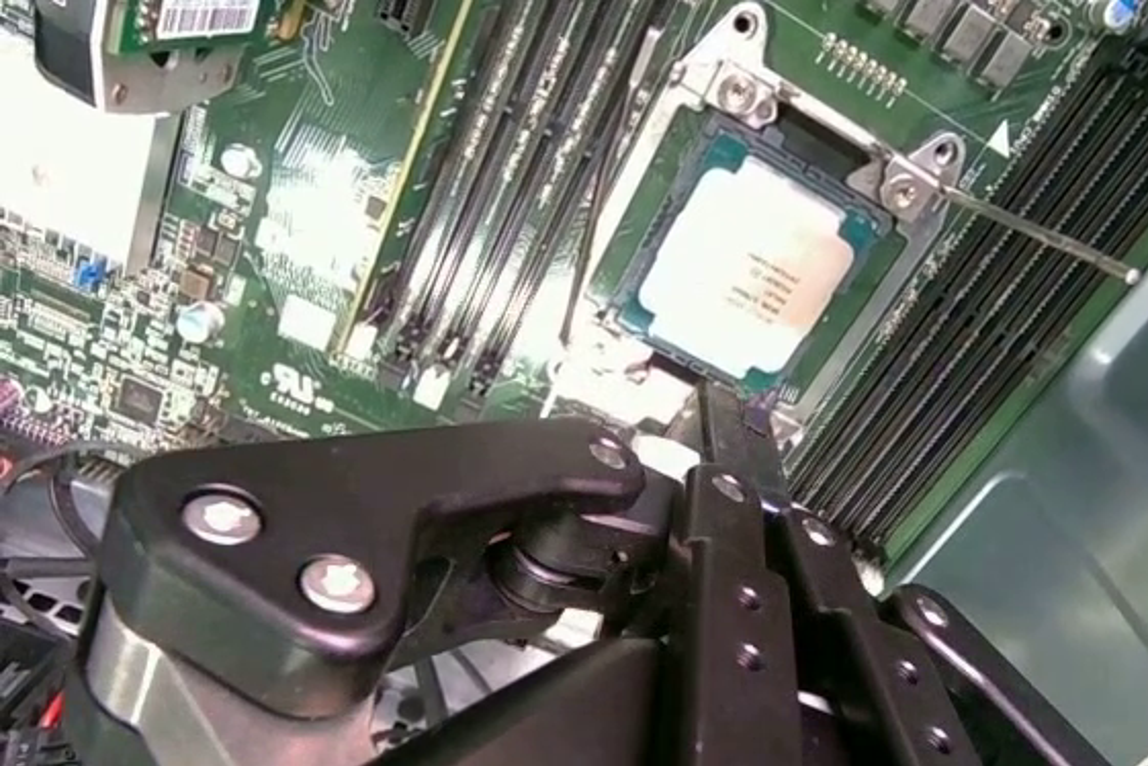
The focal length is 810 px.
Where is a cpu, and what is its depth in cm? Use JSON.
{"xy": [758, 267], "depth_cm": 19.9}
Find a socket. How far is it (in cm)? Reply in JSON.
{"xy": [895, 224], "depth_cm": 20.0}
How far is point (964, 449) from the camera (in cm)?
23.0
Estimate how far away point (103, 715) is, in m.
0.07
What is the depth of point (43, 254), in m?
0.21
